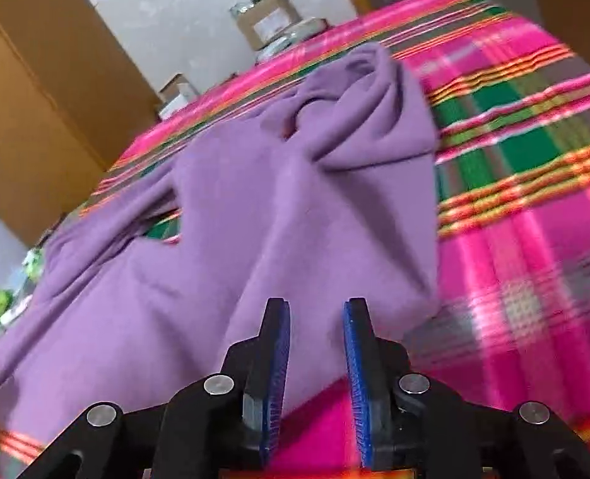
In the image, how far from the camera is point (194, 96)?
1.575 meters

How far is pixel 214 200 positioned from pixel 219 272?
37 mm

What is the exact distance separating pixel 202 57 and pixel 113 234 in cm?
134.3

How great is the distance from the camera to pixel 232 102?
61.2cm

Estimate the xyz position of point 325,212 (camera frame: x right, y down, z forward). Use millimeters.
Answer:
(15, -13, 185)

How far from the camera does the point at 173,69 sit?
5.089 ft

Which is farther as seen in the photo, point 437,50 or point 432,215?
point 437,50

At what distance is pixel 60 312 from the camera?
390 mm

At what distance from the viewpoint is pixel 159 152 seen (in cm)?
64.3

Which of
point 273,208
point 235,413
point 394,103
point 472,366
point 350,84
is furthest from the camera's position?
point 350,84

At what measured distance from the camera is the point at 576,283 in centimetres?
14.1

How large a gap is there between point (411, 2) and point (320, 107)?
15.81 inches

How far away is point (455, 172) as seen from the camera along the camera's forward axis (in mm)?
232

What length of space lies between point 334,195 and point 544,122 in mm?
158

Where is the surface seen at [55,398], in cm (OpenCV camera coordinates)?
(-20.9, 14.2, 27.4)

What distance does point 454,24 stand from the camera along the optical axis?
1.307 feet

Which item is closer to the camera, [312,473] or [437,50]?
[312,473]

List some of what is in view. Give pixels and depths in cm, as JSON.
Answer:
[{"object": "wooden wardrobe", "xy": [5, 59], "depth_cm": 95.0}, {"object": "garment", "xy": [258, 229], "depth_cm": 19.3}]
